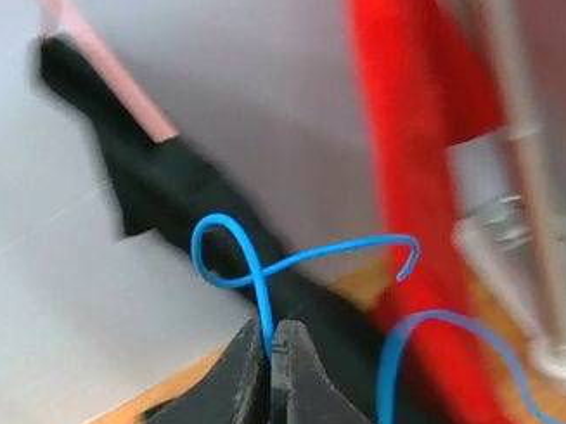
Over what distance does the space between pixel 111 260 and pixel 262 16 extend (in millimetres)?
264

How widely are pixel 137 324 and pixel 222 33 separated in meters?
0.309

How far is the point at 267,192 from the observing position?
2.271ft

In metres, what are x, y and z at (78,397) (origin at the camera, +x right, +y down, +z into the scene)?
(-0.212, 0.193, 0.775)

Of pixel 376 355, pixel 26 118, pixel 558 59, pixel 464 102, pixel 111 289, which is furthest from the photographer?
pixel 111 289

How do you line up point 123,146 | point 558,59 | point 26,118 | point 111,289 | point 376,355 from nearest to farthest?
1. point 376,355
2. point 123,146
3. point 558,59
4. point 26,118
5. point 111,289

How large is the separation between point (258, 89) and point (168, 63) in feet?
0.261

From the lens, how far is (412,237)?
262 mm

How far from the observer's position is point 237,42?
606 mm

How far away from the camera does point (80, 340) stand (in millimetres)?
735

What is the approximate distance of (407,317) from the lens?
0.258 meters

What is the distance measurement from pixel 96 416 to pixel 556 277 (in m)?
0.527

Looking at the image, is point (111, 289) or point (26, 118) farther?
point (111, 289)

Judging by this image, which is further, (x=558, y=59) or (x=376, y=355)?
(x=558, y=59)

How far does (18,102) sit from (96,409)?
0.360 meters

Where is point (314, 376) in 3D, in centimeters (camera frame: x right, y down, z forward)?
(0.5, 2.5, 11.0)

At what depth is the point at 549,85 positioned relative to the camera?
1.936 feet

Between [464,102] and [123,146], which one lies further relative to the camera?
[123,146]

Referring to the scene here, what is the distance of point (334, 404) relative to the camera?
0.324 ft

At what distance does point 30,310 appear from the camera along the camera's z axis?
697mm

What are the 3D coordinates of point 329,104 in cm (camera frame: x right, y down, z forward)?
(4.2, -9.4, 66.1)

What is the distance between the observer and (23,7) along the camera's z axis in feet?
1.800
